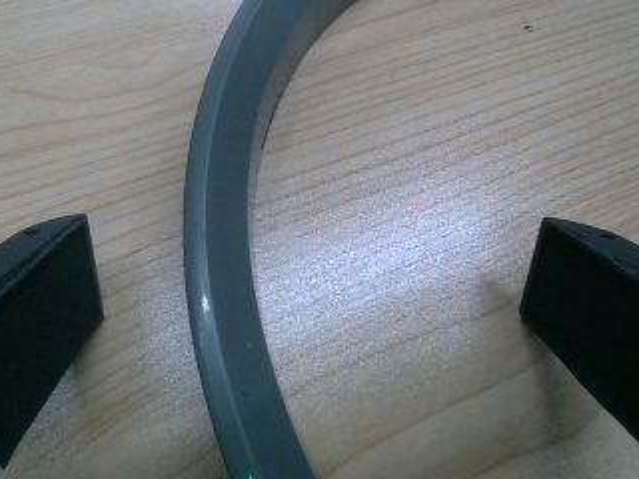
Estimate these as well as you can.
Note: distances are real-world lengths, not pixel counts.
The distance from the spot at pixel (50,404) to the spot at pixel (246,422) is five centimetres.
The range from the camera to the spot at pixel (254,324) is eight centimetres.
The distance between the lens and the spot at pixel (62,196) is ten centimetres.
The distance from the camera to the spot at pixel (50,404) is eight centimetres.
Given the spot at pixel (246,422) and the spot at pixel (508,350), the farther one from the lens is the spot at pixel (508,350).
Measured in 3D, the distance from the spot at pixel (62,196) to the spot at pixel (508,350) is eleven centimetres.
